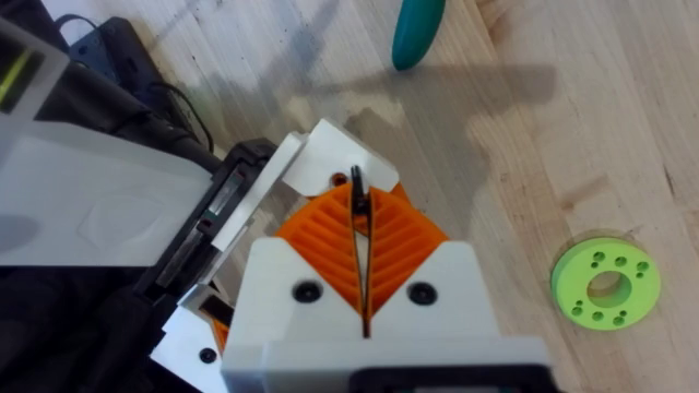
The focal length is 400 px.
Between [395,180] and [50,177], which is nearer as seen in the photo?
[50,177]

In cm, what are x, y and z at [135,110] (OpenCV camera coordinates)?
(-11.7, -4.3, 21.4)

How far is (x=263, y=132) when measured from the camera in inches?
15.29

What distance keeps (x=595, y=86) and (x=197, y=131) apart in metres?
0.368

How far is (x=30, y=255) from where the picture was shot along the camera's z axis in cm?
15.1

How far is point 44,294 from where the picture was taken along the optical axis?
3.819 ft

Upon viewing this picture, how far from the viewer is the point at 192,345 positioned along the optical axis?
229mm

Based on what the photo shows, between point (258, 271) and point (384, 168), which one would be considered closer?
point (258, 271)

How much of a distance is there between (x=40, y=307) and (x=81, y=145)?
1.325 m

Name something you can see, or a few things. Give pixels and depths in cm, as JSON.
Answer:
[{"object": "teal vegetable", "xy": [417, 34], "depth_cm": 32.6}, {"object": "thin black screw", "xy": [357, 189], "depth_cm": 18.7}]

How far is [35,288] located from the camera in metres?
1.160

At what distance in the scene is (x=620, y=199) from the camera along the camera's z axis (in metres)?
0.363

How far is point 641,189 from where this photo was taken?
14.14 inches

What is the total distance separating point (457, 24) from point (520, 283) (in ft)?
0.827

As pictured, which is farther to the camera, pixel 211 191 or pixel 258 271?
pixel 211 191

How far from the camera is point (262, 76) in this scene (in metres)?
0.375

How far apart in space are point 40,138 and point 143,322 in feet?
4.836

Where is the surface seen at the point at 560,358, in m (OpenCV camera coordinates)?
(0.212, 0.173, 0.410)
